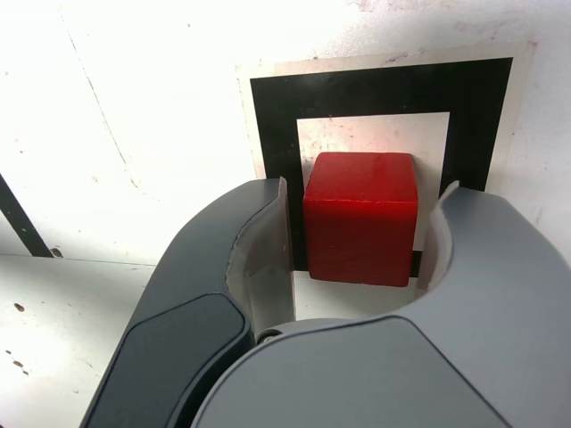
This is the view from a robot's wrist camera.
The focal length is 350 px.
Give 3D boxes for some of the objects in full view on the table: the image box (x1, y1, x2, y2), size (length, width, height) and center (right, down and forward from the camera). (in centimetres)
1. red cube: [303, 152, 418, 287]; [3.8, 3.5, 4.6]; [3.0, -0.1, 14.3] cm

